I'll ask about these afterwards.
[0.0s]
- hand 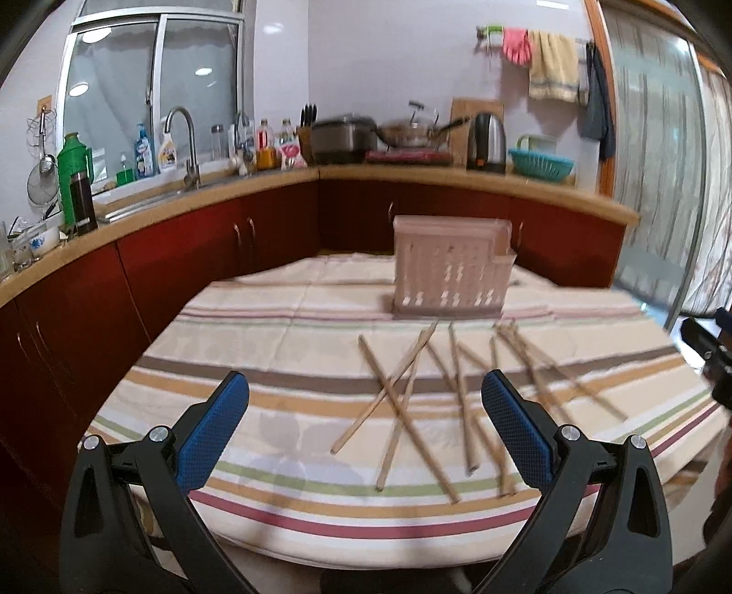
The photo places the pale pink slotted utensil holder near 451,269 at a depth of 39.0 cm.
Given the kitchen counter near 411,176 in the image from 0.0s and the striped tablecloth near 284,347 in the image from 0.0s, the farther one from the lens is the kitchen counter.
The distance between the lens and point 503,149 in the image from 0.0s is 81.5 cm.
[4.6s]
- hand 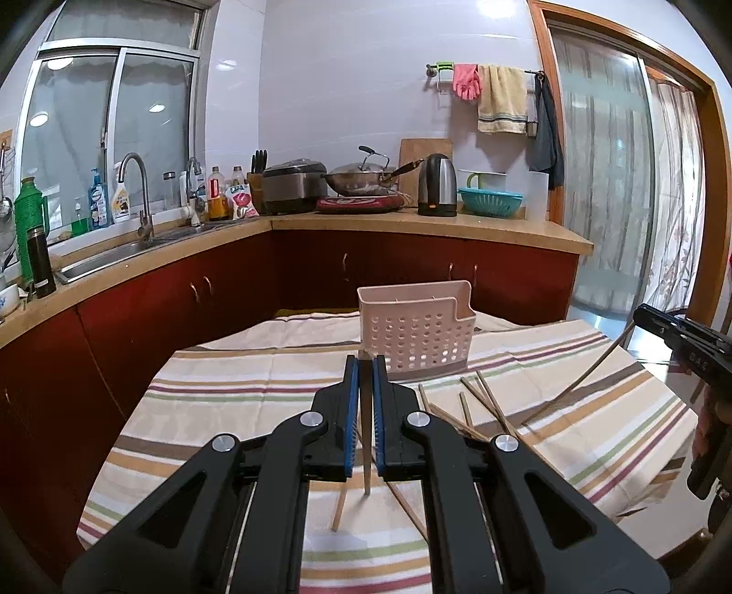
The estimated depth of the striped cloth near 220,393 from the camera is 40.3 cm.
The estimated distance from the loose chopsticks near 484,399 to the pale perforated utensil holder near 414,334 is 15.3 cm.
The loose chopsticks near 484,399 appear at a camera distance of 38.8 cm.
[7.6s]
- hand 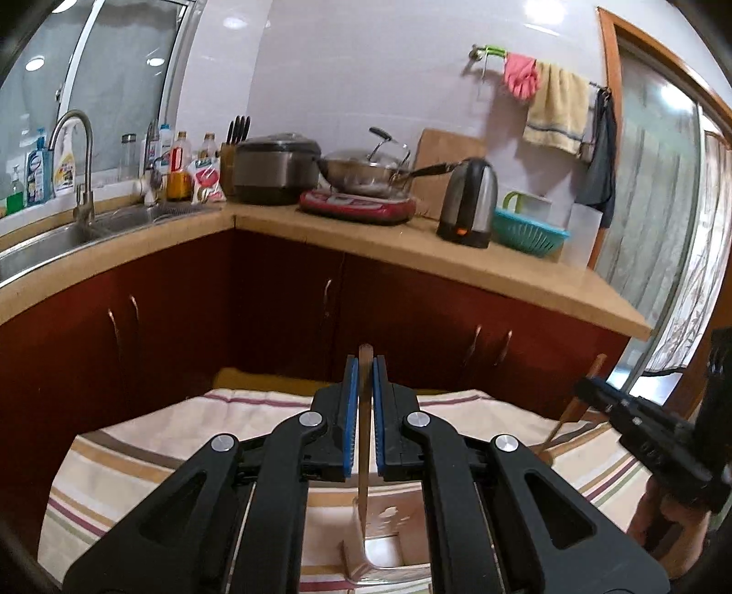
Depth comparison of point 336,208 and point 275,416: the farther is point 336,208.
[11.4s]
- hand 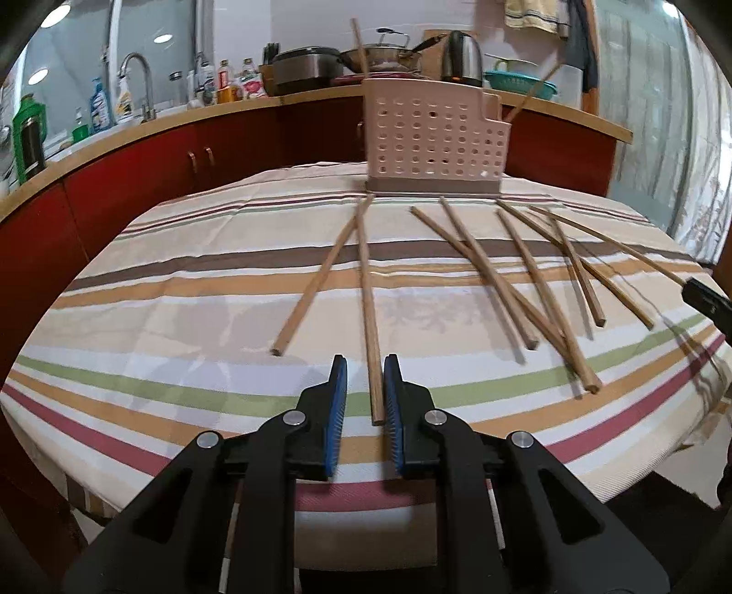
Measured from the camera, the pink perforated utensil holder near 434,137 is 28.6 cm away.
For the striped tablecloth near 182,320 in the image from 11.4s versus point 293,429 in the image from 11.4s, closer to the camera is point 293,429 in the image from 11.4s.
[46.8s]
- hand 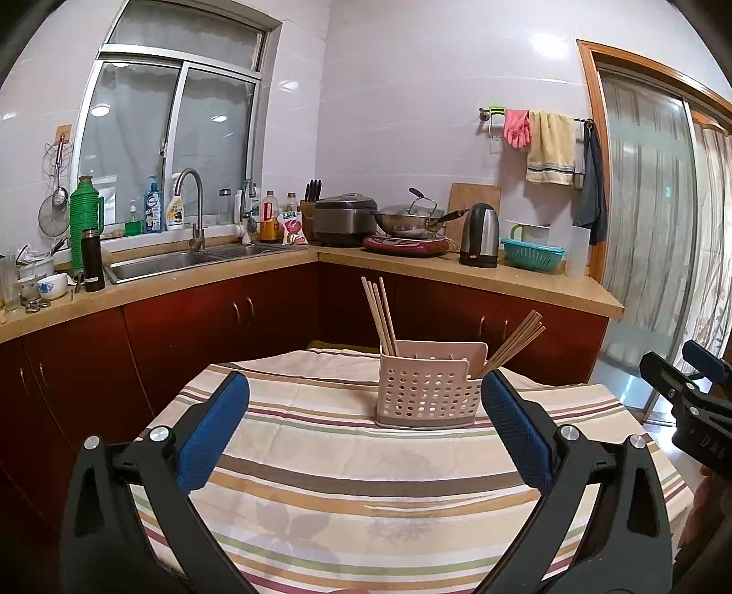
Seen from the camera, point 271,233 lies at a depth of 135.3 cm.
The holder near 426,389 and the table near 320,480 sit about 21.7 cm from each other.
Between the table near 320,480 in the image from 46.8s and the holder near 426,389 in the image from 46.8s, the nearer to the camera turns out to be the table.
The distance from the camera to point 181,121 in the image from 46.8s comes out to 107.5 cm.
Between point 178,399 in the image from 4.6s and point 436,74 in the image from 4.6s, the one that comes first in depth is point 178,399 in the image from 4.6s.
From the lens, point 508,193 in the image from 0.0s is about 69.7 cm away.
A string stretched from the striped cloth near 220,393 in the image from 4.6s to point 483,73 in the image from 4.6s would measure 149.6 cm.
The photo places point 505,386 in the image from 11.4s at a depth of 12.1 cm.
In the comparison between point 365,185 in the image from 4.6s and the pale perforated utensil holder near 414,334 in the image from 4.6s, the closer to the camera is the pale perforated utensil holder near 414,334 in the image from 4.6s.
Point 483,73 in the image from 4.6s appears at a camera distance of 90.5 cm.
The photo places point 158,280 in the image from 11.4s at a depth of 20.2 cm.
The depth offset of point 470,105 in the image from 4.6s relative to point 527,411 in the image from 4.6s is 72.1 cm.
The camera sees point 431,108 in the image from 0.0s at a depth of 117.9 cm.
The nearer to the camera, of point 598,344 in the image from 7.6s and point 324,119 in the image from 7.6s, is point 598,344 in the image from 7.6s.
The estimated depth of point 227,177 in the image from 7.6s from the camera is 88.2 cm.
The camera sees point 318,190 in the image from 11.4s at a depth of 35.6 cm.
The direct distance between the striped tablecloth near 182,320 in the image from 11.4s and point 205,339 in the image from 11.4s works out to 3.2 cm.
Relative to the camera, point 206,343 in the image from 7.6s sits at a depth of 72.0 cm.
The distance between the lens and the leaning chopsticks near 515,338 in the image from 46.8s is 39.0 cm.
